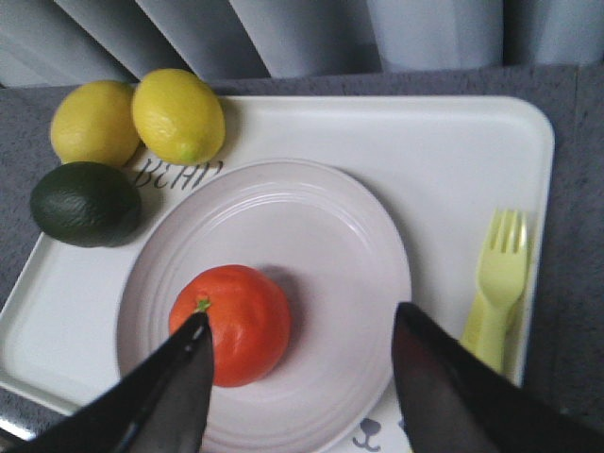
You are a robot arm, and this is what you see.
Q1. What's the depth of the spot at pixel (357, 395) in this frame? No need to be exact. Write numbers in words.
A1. Ten inches

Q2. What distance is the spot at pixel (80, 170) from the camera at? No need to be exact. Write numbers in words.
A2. Thirteen inches

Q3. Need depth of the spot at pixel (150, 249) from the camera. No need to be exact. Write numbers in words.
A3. Thirteen inches

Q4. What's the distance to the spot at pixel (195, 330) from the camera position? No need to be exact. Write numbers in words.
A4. Four inches

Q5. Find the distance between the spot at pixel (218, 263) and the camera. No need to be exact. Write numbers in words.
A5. Thirteen inches

